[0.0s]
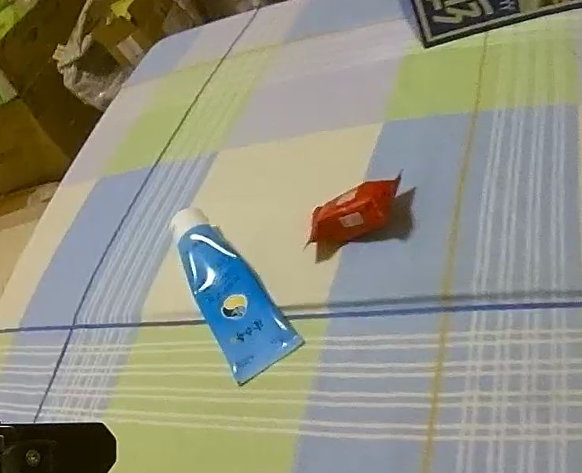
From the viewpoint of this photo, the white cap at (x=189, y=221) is 41.1 centimeters away.
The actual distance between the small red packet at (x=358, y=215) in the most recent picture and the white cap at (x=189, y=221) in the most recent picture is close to 12.5 centimeters.
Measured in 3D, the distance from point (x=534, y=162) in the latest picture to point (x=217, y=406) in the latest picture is 24.8 centimeters.
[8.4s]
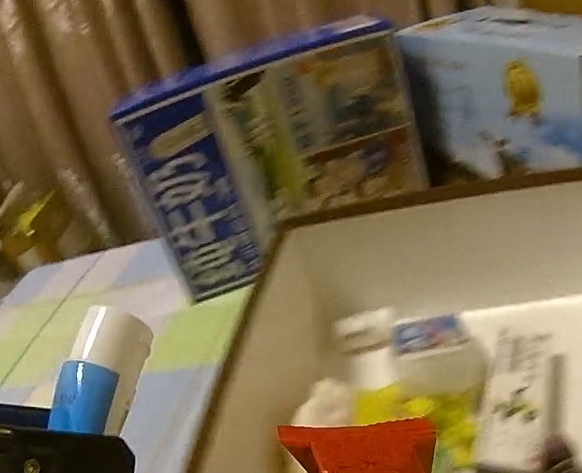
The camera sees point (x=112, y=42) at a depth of 156.1 centimeters.
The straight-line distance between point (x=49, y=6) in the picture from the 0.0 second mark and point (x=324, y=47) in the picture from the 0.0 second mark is 94.7 centimeters.
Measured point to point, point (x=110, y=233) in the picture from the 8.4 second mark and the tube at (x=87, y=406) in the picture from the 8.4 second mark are 173.0 centimeters apart.
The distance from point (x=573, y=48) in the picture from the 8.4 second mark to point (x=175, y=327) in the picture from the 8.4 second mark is 45.3 centimeters.
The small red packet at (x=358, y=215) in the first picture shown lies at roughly 35.2 centimeters from the camera.
